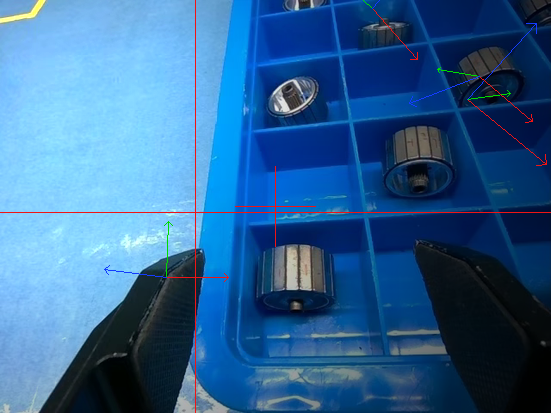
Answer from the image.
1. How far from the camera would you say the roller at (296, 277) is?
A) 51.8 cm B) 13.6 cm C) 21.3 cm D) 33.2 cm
B)
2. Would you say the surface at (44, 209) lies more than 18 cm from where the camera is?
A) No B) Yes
B)
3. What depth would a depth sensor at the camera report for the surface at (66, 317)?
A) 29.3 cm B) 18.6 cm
B)
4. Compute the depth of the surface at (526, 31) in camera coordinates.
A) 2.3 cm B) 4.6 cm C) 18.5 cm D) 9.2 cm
C)
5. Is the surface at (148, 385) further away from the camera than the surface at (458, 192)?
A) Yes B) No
B)
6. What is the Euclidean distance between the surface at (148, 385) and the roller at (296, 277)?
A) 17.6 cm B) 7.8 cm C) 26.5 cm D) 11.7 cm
B)
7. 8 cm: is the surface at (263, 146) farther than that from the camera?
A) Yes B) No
A)
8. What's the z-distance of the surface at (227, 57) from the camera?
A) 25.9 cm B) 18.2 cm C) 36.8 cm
B)
